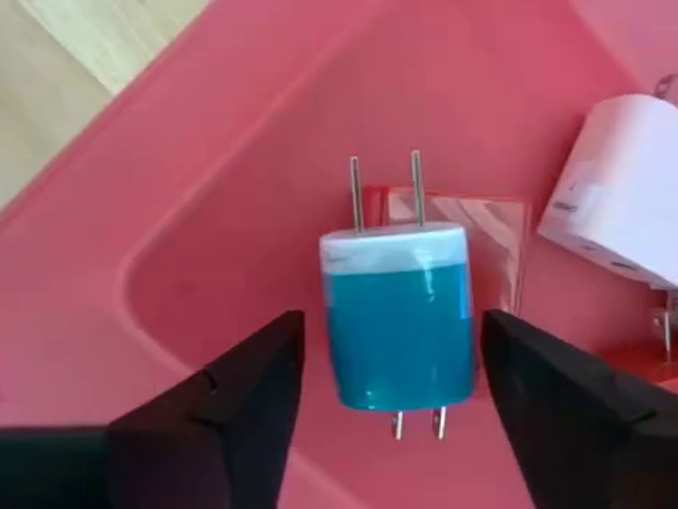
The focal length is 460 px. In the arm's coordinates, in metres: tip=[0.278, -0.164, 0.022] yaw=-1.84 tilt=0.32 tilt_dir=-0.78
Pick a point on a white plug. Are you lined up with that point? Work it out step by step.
White plug: pixel (639, 187)
Going straight down, the gripper lands at: (399, 331)
Gap right in the image ≈ 0.070 m
Gap up in the image ≈ 0.036 m
Image right, in the arm's axes = (cos(yaw), sin(yaw)) = (cos(-1.84), sin(-1.84)) = (-0.266, -0.964)
Image up, in the arm's axes = (-sin(yaw), cos(yaw)) = (0.964, -0.266)
Move = gap right × image right + gap up × image up = 0.070 × (-0.266, -0.964) + 0.036 × (0.964, -0.266) = (0.016, -0.077) m
Goal = tip + move = (0.278, -0.164) + (0.016, -0.077) = (0.294, -0.241) m
Distance to move = √(0.016² + (-0.077)²) = 0.079 m
Lined up (within 0.02 m)? 0.079 ≥ 0.02, so no
